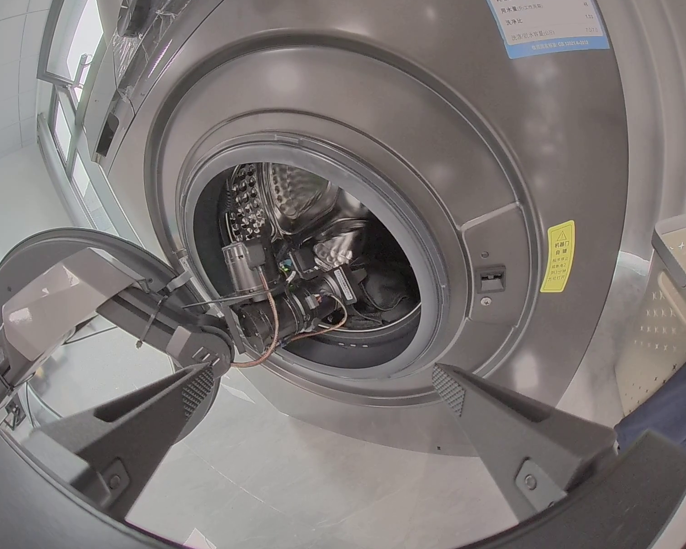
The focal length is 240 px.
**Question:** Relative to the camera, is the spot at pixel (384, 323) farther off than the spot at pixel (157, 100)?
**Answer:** Yes

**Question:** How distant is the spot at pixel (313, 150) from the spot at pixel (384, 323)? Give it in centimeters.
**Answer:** 27.0 cm

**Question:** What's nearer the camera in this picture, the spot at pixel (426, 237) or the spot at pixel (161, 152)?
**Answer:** The spot at pixel (426, 237)

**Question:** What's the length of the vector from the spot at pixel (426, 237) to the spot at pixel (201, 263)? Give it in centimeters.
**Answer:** 28.5 cm

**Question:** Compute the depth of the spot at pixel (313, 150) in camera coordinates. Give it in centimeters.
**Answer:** 14.4 cm

